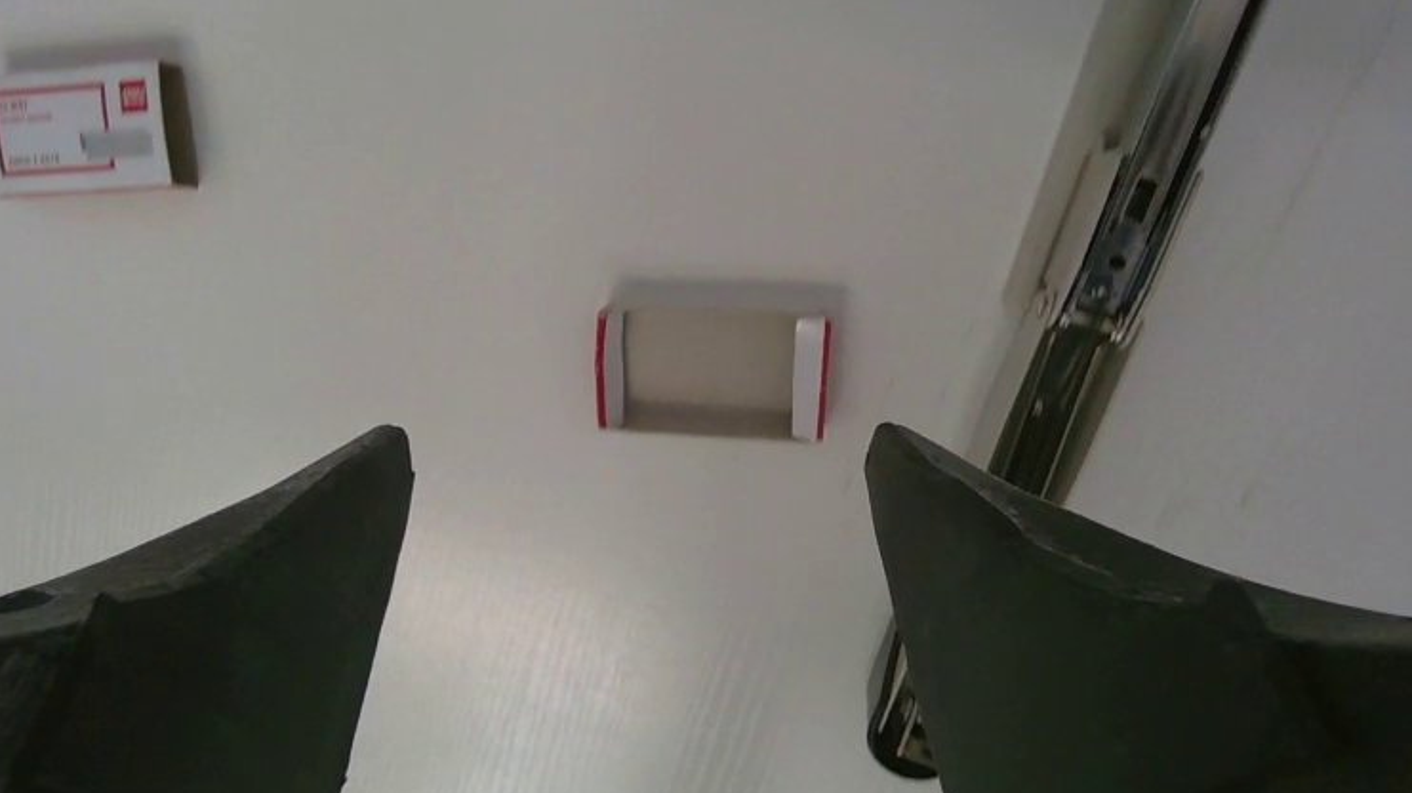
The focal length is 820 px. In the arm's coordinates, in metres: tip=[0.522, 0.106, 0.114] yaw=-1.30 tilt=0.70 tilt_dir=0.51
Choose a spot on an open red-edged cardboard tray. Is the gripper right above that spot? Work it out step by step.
Open red-edged cardboard tray: pixel (713, 370)
Going straight down, the gripper lands at: (704, 333)
Gap right in the picture ≈ 0.003 m
Gap up in the picture ≈ -0.011 m
Picture right, in the arm's axes = (cos(yaw), sin(yaw)) = (cos(-1.30), sin(-1.30)) = (0.267, -0.964)
Picture up, in the arm's axes = (-sin(yaw), cos(yaw)) = (0.964, 0.267)
Move = gap right × picture right + gap up × picture up = 0.003 × (0.267, -0.964) + (-0.011) × (0.964, 0.267) = (-0.010, -0.006) m
Target = tip + move = (0.522, 0.106) + (-0.010, -0.006) = (0.512, 0.100) m
Distance to move = √((-0.010)² + (-0.006)²) = 0.012 m
Lined up (within 0.02 m)? 0.012 < 0.02, so yes
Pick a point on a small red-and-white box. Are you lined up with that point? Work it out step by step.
Small red-and-white box: pixel (84, 128)
Going straight down, the gripper lands at: (704, 333)
Gap right in the picture ≈ -0.197 m
Gap up in the picture ≈ 0.062 m
Picture right, in the arm's axes = (cos(yaw), sin(yaw)) = (cos(-1.30), sin(-1.30)) = (0.267, -0.964)
Picture up, in the arm's axes = (-sin(yaw), cos(yaw)) = (0.964, 0.267)
Move = gap right × picture right + gap up × picture up = -0.197 × (0.267, -0.964) + 0.062 × (0.964, 0.267) = (0.007, 0.206) m
Target = tip + move = (0.522, 0.106) + (0.007, 0.206) = (0.529, 0.312) m
Distance to move = √(0.007² + 0.206²) = 0.206 m
Lined up (within 0.02 m)? 0.206 ≥ 0.02, so no
